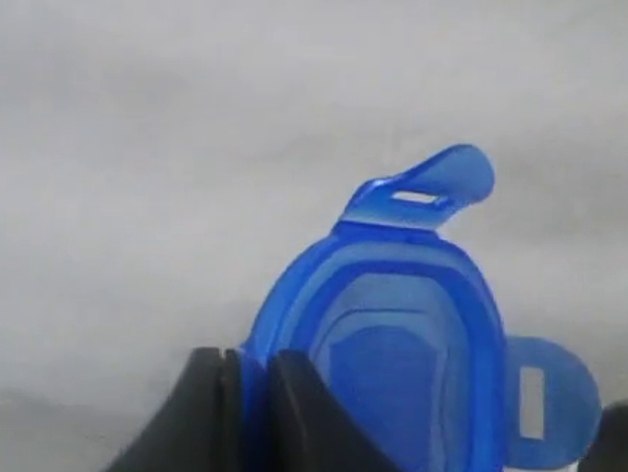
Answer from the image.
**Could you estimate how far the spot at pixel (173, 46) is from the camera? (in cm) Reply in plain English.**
Approximately 36.4 centimetres.

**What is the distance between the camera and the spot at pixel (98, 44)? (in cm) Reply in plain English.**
About 35.9 centimetres.

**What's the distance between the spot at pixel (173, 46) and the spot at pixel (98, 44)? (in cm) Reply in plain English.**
Roughly 3.7 centimetres in a straight line.

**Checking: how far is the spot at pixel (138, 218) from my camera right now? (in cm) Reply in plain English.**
The depth is 39.7 centimetres.

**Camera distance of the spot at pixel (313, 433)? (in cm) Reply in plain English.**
Looks like 8.7 centimetres.

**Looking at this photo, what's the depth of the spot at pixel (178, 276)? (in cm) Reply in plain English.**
Maybe 41.3 centimetres.

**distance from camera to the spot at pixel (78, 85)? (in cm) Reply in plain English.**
That's 36.6 centimetres.

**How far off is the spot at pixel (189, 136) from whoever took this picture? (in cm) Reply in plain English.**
Looks like 38.3 centimetres.

